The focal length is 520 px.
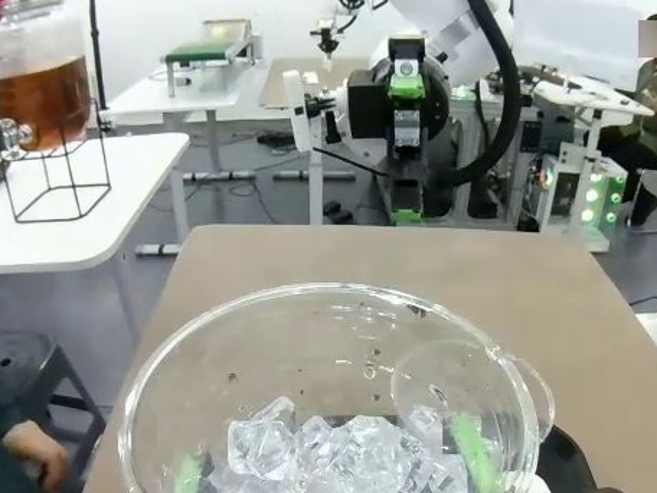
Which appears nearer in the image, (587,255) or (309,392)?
(309,392)

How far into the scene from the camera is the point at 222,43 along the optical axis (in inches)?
86.40

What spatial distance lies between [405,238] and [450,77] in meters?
0.25

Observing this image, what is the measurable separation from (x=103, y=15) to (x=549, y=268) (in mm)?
3262

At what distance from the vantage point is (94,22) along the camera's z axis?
1.94m

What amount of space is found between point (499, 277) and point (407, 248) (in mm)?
129

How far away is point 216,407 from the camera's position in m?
0.14

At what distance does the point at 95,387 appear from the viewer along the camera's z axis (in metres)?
1.65

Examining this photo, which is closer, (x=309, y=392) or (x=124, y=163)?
(x=309, y=392)

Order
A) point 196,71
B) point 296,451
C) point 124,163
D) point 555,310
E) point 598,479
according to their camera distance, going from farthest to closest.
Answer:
point 196,71 → point 124,163 → point 555,310 → point 598,479 → point 296,451

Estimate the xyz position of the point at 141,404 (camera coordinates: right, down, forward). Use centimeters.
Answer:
(-4.6, 3.9, 12.0)

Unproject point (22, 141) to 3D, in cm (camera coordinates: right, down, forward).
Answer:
(-47.7, -17.4, 71.4)

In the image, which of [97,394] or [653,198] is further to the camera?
[653,198]

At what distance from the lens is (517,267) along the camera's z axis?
665 mm

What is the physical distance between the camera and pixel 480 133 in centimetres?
214.9

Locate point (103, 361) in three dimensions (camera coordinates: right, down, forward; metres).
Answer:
(-0.831, 0.411, 1.768)

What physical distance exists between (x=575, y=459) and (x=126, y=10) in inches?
134.88

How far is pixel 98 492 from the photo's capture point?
1.173 ft

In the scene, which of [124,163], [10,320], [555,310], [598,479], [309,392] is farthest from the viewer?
[10,320]

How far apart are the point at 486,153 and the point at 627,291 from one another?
2.19 meters

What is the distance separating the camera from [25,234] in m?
0.75

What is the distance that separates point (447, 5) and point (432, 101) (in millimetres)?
137

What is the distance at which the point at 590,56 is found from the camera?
2005mm
